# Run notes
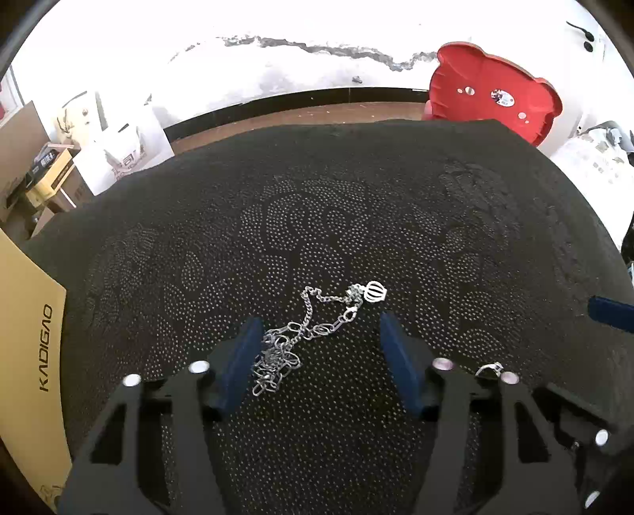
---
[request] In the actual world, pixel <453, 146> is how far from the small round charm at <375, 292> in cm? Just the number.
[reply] 20.4
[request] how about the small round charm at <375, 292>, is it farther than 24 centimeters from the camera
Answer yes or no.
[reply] no
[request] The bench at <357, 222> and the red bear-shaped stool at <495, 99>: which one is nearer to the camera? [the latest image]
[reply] bench
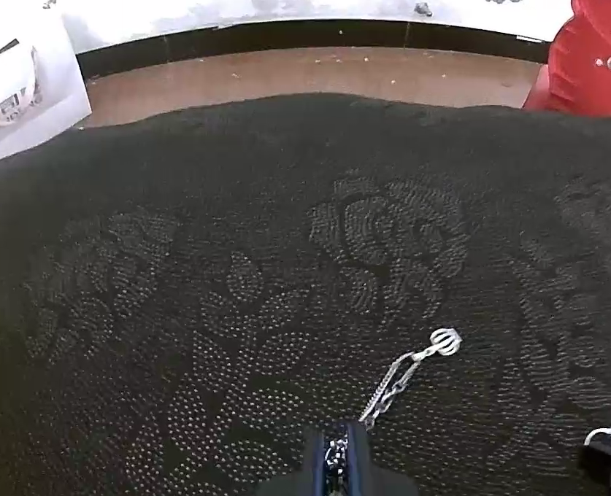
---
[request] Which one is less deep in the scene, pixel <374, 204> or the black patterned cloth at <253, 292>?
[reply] black patterned cloth at <253, 292>
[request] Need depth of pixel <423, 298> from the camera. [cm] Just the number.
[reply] 21.4
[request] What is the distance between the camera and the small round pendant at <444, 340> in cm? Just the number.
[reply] 19.9
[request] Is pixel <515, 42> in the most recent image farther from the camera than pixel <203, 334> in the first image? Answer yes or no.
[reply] yes
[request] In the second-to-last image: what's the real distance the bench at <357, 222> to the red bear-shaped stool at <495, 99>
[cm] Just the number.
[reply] 53.0
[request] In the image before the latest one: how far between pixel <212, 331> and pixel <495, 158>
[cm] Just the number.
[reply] 32.5
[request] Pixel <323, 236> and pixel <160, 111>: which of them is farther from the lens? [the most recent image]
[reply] pixel <160, 111>
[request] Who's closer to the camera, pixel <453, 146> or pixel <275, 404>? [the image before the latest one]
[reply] pixel <275, 404>
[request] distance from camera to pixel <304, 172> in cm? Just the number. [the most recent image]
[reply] 27.4
